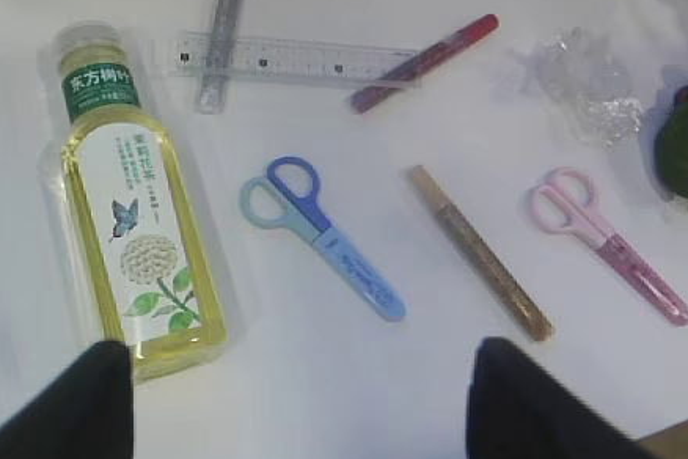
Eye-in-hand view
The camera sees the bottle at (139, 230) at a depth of 0.389 m.
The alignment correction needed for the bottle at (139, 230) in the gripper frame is 0.079 m to the left and 0.086 m down.
